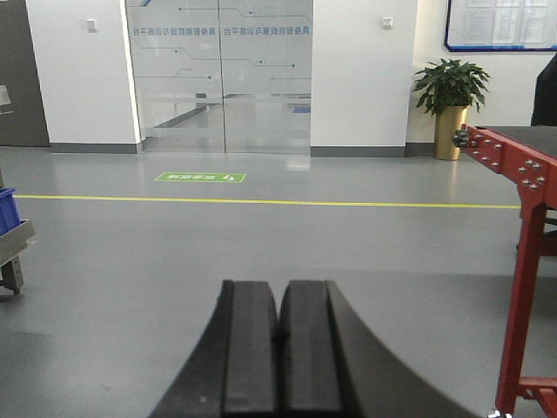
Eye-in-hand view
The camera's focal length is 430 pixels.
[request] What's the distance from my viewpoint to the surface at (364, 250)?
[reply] 88.5 inches.
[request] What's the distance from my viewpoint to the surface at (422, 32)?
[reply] 158.1 inches.
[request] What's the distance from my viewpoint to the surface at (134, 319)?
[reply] 67.0 inches.
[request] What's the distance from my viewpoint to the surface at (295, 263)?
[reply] 83.6 inches.
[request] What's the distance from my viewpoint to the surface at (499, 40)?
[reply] 156.4 inches.
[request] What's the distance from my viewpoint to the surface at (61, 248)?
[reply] 91.2 inches.
